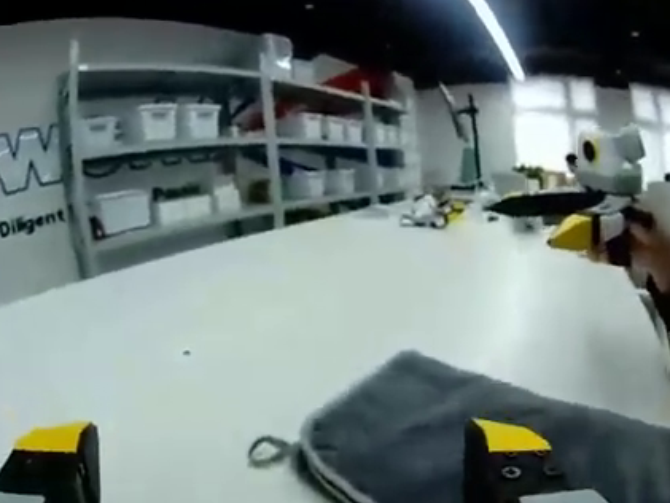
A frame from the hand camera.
The white table located at (239, 344) appears at a camera distance of 413 millimeters.
In this image, the point at (3, 300) is behind the point at (50, 373) by roughly 1245 millimeters.
The folded grey towel located at (400, 440) sits 218 millimeters from the camera.
